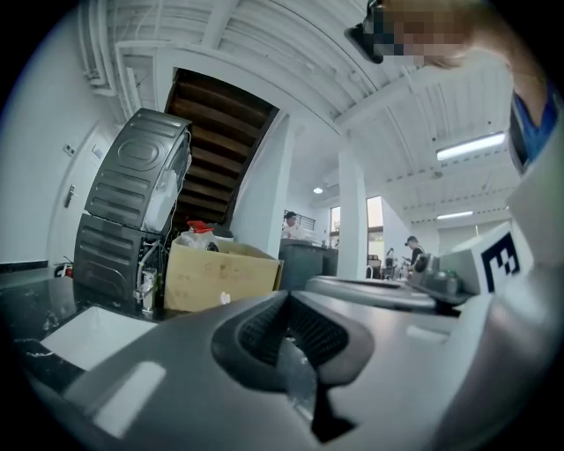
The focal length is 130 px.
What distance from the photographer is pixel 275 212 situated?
1.000m

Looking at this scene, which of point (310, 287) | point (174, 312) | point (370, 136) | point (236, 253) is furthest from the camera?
point (370, 136)

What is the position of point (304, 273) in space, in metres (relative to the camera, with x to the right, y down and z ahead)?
(0.186, 0.459, 1.206)

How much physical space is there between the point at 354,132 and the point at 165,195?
7.627ft

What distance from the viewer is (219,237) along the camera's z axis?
1.392 meters

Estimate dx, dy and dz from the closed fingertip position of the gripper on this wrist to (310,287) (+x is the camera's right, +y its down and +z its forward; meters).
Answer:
(0.015, 0.003, 0.001)

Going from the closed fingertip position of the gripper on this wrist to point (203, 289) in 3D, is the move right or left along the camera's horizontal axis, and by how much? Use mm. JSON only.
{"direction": "left", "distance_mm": 360}

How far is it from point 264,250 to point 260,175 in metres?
1.012

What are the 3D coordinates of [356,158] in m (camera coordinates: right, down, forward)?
(0.931, -0.863, 1.502)

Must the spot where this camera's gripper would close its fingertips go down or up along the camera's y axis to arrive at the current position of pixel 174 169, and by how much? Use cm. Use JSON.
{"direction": "up", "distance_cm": 47.0}

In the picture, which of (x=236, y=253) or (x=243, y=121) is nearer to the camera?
(x=236, y=253)

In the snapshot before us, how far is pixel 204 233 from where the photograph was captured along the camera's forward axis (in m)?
0.733

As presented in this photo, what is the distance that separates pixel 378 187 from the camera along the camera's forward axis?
8.626 feet

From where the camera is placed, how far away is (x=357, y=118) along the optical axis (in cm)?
120.2

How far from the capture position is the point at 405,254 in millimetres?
3750

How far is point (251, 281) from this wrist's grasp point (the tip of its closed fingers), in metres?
0.561

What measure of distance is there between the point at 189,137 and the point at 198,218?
171.0cm

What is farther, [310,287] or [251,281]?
[251,281]

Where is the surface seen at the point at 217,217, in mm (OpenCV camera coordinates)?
(-1301, -155, 2392)

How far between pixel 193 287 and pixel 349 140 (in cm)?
224.7

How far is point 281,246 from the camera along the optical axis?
1215mm

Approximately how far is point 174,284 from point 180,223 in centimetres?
224.6

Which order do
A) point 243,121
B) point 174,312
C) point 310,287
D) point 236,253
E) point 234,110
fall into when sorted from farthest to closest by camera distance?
1. point 243,121
2. point 234,110
3. point 236,253
4. point 174,312
5. point 310,287

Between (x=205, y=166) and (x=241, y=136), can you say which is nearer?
(x=241, y=136)

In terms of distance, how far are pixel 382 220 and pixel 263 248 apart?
556.8cm

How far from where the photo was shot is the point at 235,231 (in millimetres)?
1969

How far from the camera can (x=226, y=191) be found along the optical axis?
2.130 meters
